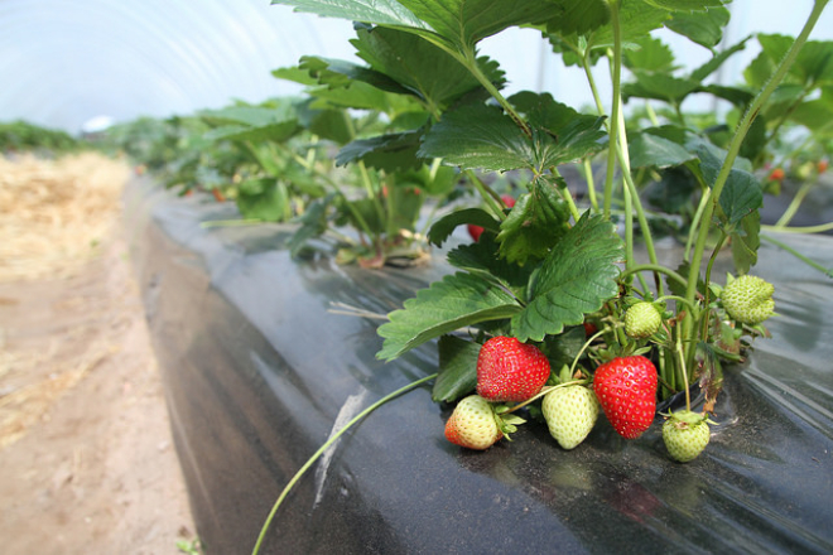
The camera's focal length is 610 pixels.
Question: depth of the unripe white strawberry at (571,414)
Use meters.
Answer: 0.308 m

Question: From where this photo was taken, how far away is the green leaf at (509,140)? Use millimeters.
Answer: 324 mm

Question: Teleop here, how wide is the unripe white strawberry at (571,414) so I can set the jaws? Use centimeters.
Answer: 2.8 cm

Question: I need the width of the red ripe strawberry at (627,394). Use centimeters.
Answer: 2.8 cm

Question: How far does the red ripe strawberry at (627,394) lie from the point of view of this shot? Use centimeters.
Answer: 29.1 cm

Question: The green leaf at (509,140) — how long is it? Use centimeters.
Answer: 9.6 cm

